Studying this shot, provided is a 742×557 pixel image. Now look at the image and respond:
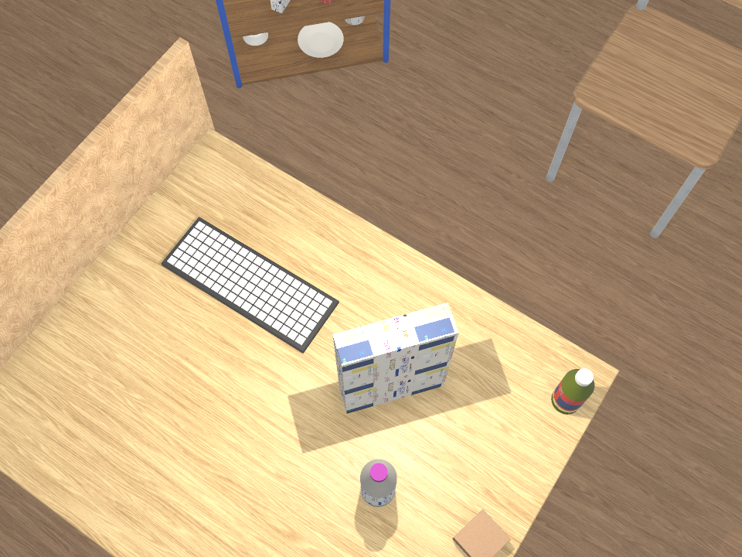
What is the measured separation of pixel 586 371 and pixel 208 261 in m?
0.789

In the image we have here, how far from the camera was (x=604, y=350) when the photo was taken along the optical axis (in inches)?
101.24

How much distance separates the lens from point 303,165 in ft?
9.275

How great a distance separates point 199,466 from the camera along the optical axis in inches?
63.23

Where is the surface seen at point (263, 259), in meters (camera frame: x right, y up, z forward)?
(-0.223, 0.039, 1.762)

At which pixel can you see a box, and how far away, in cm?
[481, 537], 152.9 cm

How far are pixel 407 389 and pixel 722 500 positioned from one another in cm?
127.9

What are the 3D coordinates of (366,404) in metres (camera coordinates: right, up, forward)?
(-0.008, -0.241, 1.624)

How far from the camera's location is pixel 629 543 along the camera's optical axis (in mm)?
2348

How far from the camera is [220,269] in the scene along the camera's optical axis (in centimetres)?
175.0

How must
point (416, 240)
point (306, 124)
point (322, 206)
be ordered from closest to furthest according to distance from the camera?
point (322, 206)
point (416, 240)
point (306, 124)

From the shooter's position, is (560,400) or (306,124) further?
(306,124)

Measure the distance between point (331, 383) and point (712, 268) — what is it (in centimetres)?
155.2

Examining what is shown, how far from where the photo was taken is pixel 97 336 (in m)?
1.710

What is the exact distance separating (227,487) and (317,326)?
356 mm

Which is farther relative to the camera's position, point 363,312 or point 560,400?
point 363,312

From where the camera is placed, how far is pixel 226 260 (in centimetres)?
175.8

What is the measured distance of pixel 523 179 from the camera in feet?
9.206
